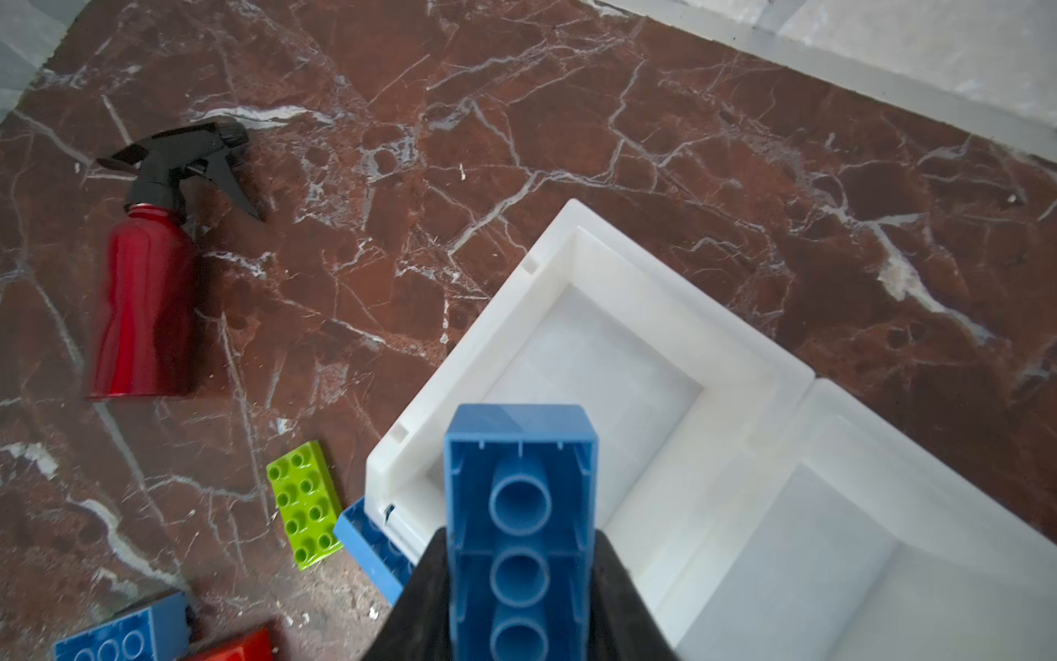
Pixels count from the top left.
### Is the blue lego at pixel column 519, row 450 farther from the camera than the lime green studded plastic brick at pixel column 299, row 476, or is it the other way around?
The lime green studded plastic brick.

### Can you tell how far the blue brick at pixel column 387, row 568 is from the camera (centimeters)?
19.2 cm.

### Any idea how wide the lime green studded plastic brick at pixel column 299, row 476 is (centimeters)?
3.6 cm.

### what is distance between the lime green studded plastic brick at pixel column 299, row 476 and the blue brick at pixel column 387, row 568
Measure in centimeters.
8.5 cm.

